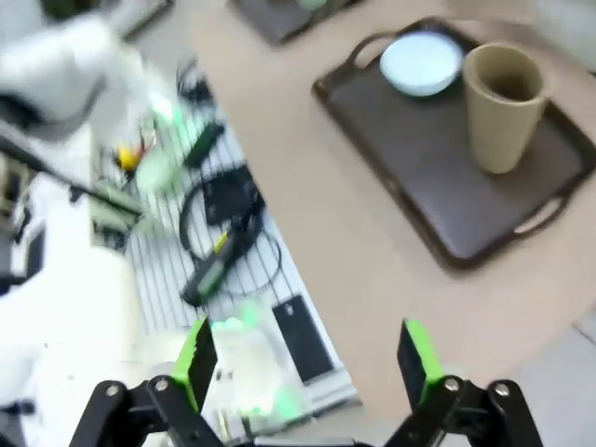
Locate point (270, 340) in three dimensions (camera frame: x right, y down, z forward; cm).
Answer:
(-5.7, 19.2, 57.5)

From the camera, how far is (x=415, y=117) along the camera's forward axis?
458 mm

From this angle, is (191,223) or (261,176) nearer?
(261,176)

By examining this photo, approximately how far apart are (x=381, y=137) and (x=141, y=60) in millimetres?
722

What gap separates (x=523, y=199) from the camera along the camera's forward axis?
1.203ft

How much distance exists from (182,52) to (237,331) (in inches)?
104.12

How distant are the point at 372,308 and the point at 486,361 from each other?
0.510 feet

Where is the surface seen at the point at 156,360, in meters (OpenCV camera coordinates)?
(-0.168, 0.149, 0.345)

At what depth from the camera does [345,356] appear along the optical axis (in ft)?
1.307

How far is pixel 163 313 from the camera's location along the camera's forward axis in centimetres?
70.7

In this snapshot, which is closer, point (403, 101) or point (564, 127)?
point (564, 127)

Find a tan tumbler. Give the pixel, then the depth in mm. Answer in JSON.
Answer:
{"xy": [502, 107], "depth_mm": 261}

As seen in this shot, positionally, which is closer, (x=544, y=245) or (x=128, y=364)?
(x=128, y=364)

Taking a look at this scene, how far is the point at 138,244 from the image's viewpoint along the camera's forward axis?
2.651 ft

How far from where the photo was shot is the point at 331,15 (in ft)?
2.016

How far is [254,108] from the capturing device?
598mm

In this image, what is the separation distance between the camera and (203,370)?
0.117 metres

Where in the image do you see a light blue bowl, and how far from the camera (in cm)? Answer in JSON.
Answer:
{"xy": [422, 61], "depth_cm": 42.7}

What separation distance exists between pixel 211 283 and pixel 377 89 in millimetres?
466
